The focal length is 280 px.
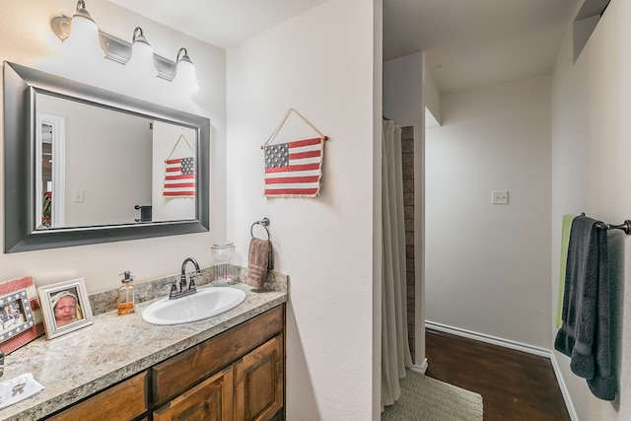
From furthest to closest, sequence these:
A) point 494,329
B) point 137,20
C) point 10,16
point 494,329 → point 137,20 → point 10,16

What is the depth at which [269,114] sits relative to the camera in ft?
5.54

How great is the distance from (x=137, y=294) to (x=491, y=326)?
2933mm

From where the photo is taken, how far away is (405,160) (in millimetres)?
2197

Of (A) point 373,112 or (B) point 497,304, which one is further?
(B) point 497,304

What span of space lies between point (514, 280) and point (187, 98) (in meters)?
3.02

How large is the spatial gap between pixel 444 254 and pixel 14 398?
3029 mm

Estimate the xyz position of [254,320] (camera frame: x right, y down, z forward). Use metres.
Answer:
(-0.30, 0.55, 1.40)

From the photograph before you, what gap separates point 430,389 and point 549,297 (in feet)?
4.56

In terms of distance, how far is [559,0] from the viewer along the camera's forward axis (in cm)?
153

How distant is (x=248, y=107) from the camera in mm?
1785

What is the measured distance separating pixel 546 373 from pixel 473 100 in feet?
7.88

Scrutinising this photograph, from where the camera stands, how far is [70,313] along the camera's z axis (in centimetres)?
119

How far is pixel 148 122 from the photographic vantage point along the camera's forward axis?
155 cm

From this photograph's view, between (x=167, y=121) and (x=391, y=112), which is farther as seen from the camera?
(x=391, y=112)

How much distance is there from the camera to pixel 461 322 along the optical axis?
281 cm

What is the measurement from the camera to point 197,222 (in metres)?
1.76

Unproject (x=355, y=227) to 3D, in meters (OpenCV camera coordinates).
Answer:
(0.20, 0.08, 1.39)

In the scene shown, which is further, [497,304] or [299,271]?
[497,304]

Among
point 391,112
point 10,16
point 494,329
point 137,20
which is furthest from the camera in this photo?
point 494,329

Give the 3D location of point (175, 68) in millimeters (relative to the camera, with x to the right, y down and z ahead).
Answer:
(-791, -805, 1600)

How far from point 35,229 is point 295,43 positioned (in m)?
1.51

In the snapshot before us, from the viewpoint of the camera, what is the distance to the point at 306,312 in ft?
5.11
